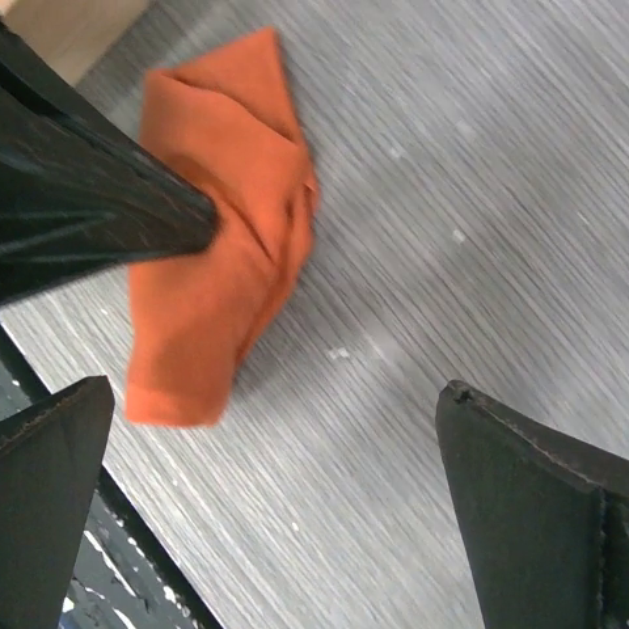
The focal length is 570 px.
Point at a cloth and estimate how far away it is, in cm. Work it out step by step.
Location: (219, 121)
Opposite edges: (210, 425), (237, 40)
Span in the image = √((237 − 210)² + (425 − 40)²) = 386 px
Actual span ≈ 12.9 cm
Depth = focal length × actual span / span in the image = 570 × 12.9 / 386 = 19.0 cm
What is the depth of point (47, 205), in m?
0.150
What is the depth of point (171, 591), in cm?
24.5
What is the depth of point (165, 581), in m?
0.245
